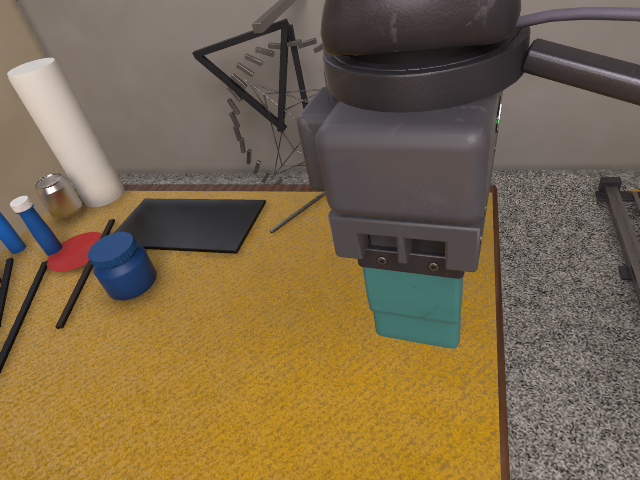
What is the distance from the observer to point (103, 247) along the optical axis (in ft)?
2.52

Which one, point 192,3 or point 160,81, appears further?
point 160,81

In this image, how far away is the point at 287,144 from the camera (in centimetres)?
234.3

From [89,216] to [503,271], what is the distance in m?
1.35

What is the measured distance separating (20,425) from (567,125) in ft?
6.83

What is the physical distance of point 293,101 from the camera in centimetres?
217.5

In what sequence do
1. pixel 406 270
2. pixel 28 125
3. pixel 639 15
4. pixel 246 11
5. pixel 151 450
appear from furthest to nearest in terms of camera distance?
pixel 28 125 → pixel 246 11 → pixel 151 450 → pixel 406 270 → pixel 639 15

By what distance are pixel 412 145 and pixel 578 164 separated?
221.5cm

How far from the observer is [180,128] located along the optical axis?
2.45m

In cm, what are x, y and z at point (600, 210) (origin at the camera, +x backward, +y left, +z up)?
(-181.4, -111.1, 11.7)

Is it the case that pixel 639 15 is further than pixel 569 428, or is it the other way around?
pixel 569 428

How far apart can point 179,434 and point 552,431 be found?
3.402ft

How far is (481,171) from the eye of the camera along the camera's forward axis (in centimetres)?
13.4

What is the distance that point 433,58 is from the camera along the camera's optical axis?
0.450 feet

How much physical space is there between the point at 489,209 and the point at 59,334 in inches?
30.00

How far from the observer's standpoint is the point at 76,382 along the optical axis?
672mm

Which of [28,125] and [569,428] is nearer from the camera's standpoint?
[569,428]

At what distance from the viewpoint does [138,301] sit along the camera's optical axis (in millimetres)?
785

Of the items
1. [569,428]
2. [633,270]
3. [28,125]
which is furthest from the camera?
[28,125]

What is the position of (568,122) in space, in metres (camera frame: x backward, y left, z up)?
(-1.916, -1.040, 0.492)

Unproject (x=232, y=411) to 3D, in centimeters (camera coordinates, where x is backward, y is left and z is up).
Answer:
(-59.1, 11.3, -22.1)

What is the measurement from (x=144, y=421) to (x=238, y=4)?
1.83m

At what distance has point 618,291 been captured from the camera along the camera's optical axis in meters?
1.50
